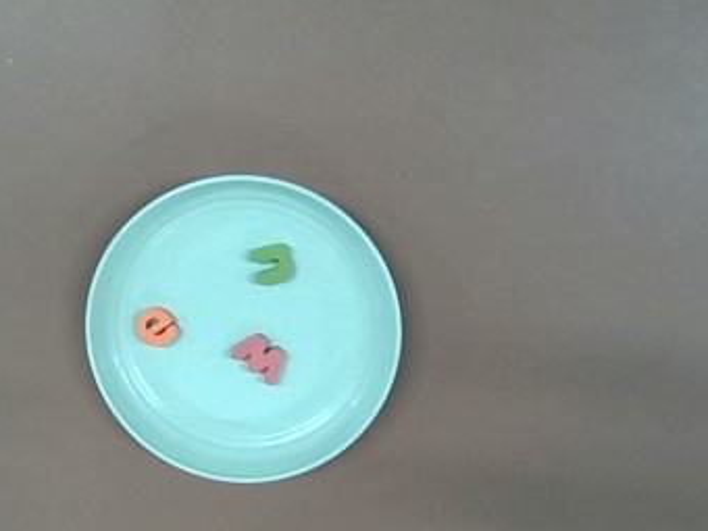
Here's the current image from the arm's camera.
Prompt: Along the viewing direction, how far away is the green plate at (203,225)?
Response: 19.9 inches

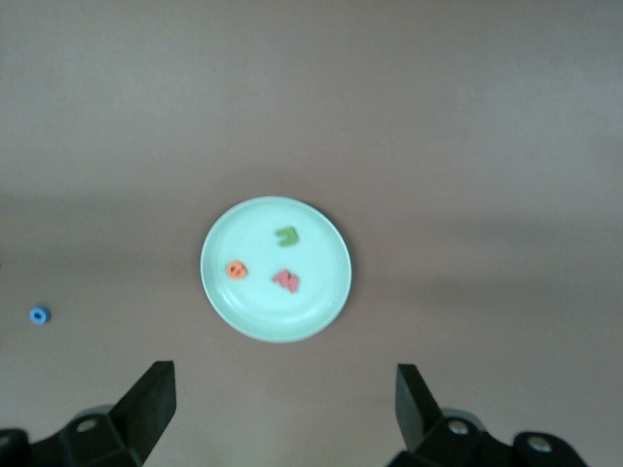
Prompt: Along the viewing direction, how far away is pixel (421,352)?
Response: 21.0 inches

